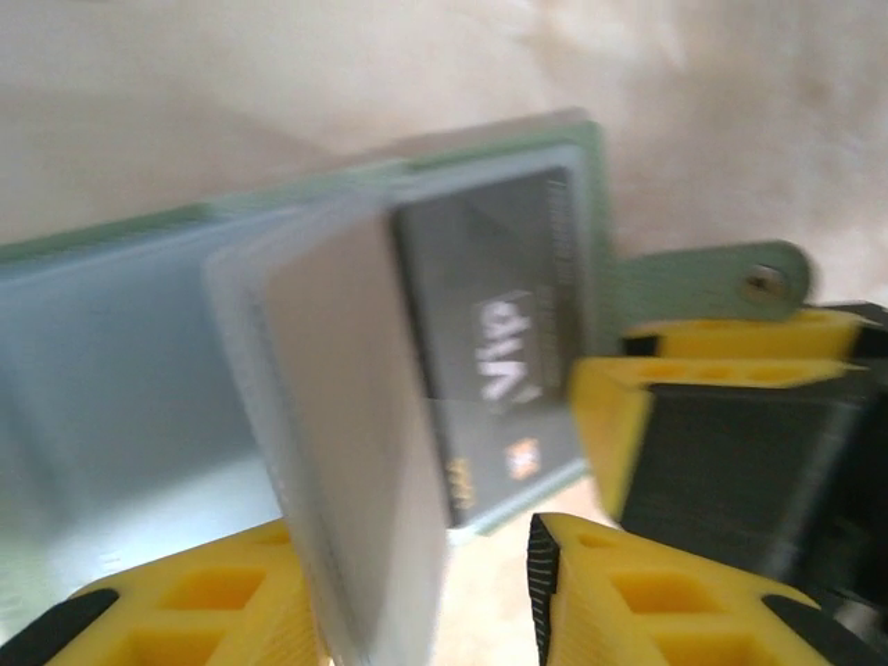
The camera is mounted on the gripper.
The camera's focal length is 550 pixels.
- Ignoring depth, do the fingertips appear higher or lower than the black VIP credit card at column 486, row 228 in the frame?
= lower
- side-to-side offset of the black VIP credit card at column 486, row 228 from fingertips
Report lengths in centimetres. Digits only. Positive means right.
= 1.1
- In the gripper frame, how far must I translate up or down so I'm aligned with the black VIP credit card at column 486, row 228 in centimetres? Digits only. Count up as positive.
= 3.8
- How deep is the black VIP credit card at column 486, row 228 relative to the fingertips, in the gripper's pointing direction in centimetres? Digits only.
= 6.2
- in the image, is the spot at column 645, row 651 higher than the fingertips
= no
